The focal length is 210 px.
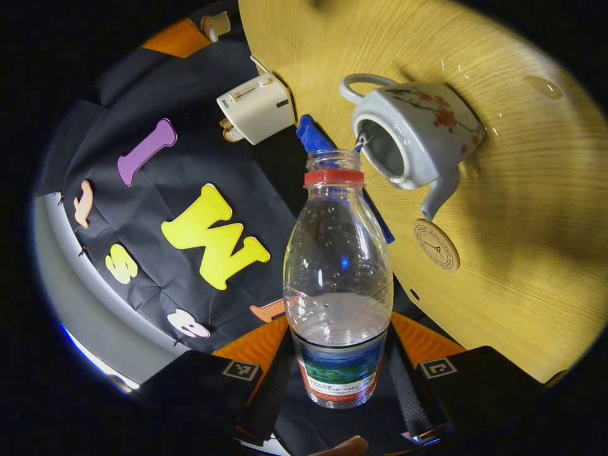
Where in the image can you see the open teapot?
(413, 136)

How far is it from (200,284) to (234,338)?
0.373m

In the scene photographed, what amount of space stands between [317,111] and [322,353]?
0.437 metres

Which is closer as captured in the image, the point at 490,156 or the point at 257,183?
the point at 490,156

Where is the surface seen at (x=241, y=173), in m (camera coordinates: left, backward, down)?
(0.205, -0.600, -0.193)

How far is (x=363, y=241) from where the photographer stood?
85 mm

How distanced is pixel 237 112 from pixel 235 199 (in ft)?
1.062

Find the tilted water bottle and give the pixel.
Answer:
(339, 278)

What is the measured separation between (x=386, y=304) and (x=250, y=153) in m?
0.624

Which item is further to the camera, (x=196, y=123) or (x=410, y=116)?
(x=196, y=123)

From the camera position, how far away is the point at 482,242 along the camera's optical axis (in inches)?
5.67

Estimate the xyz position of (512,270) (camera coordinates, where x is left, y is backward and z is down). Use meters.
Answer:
(-0.198, -0.110, 0.049)

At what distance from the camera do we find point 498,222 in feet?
0.362

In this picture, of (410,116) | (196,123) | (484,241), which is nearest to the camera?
(410,116)

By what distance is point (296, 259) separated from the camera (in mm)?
91

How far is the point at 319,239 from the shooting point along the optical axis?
8.7 cm

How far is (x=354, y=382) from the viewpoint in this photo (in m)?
0.085

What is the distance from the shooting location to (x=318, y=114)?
359 mm

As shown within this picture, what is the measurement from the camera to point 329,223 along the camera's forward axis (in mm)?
87
